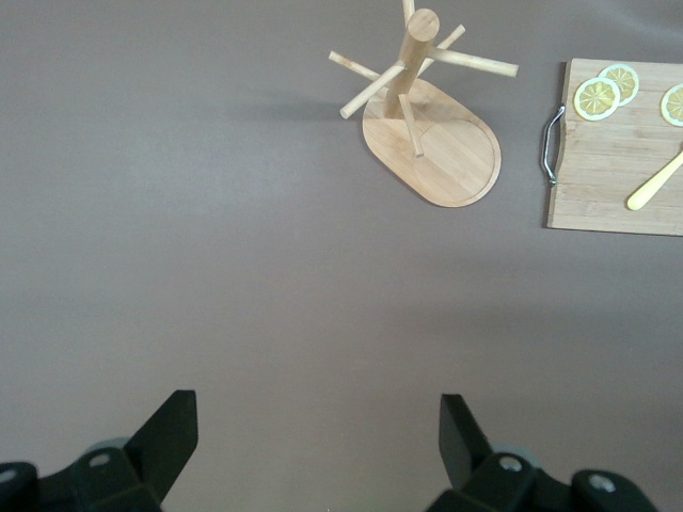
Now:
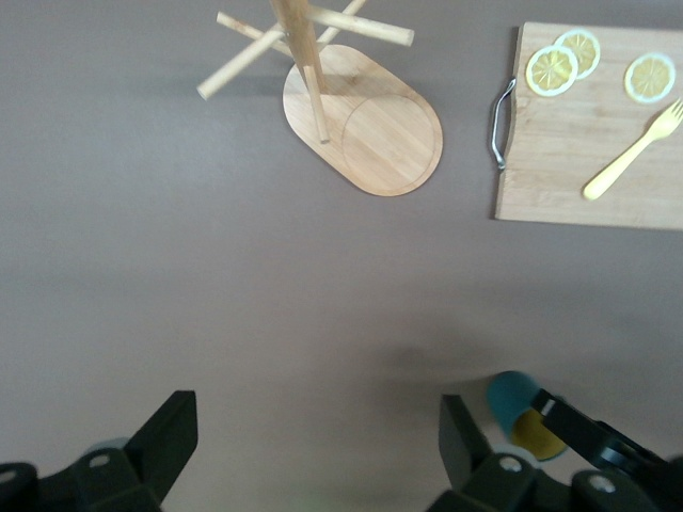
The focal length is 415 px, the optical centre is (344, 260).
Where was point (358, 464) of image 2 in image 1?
[420, 457]
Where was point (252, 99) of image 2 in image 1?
[334, 123]
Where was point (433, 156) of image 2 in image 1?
[493, 172]
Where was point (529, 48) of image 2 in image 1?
[577, 80]
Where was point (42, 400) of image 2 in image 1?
[131, 393]
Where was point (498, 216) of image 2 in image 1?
[550, 224]
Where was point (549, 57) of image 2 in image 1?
[594, 87]
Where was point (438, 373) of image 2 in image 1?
[495, 370]
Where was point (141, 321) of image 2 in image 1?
[226, 320]
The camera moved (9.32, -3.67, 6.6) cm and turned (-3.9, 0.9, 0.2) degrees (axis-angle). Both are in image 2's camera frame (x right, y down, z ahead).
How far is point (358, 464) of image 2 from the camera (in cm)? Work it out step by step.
In image 1: (420, 457)
Lens distortion: small
With the camera's turn undone = (420, 457) rotated by (3.9, -0.9, -0.2) degrees = (412, 423)
Parallax in x = 412 − 358 = 54 px
Pixels from centre = 412 − 344 = 68 px
Depth = (focal length × move right − pixels from centre × move ahead) ÷ parallax = (415 × 9.32 − 68 × 6.6) ÷ 54 = (3867.8 − 448.8) ÷ 54 = 3419 ÷ 54 = 63.3 cm
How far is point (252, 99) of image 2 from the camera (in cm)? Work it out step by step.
In image 1: (334, 123)
Lens distortion: small
With the camera's turn undone = (334, 123) rotated by (3.9, -0.9, -0.2) degrees = (327, 91)
Parallax in x = 327 − 252 = 75 px
Pixels from centre = 327 − 344 = -17 px
Depth = (focal length × move right − pixels from centre × move ahead) ÷ parallax = (415 × 9.32 − (-17) × 6.6) ÷ 75 = (3867.8 − (-112.2)) ÷ 75 = 3980 ÷ 75 = 53.1 cm
